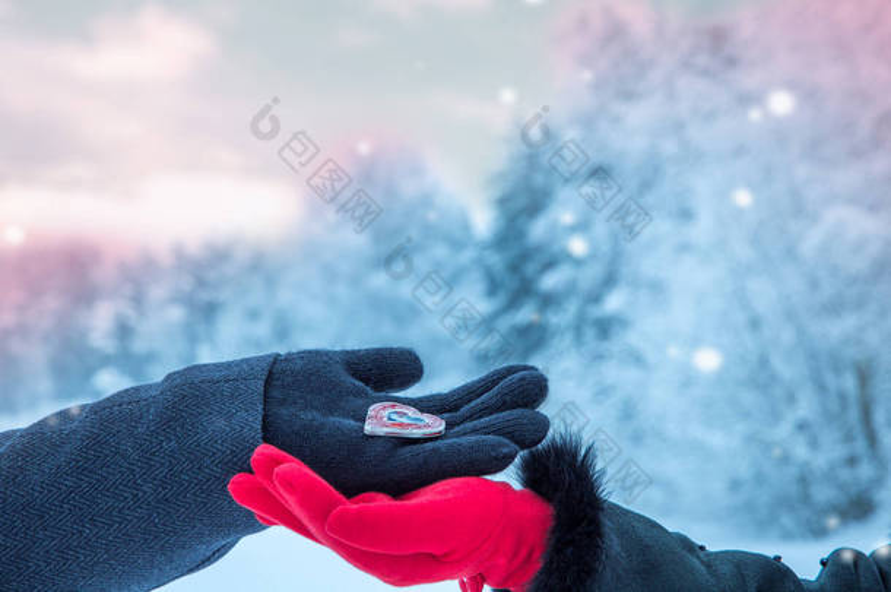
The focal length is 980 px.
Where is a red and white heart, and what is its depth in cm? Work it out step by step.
Position in the image: (402, 421)
Opposite edges: (365, 417), (444, 427)
Size in pixels = √((444 - 365)² + (427 - 417)²) = 80 px
True size ≈ 5.1 cm
Depth = focal length × true size / size in pixels = 980 × 5.1 / 80 = 62.5 cm
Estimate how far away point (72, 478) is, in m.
0.598
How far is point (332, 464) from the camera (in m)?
0.612
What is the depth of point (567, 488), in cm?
59.0
